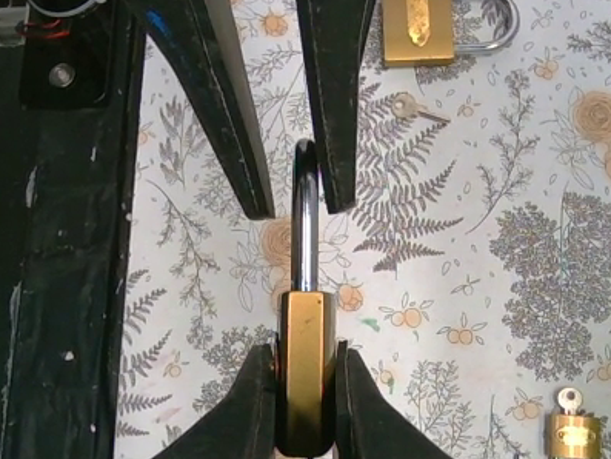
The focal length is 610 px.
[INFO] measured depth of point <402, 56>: 0.444 m
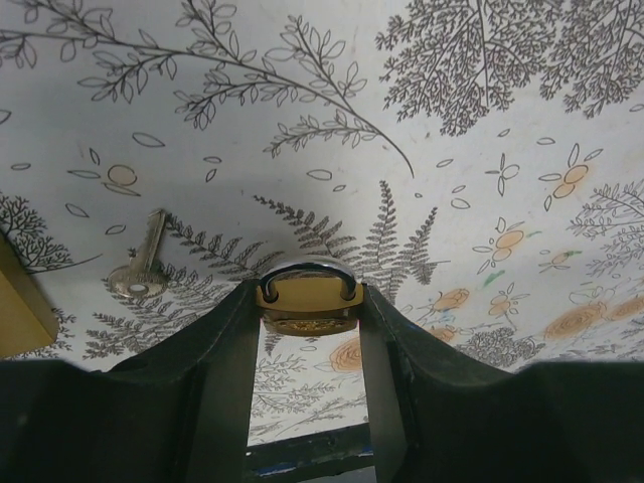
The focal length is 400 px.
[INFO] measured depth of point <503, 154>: 0.138 m
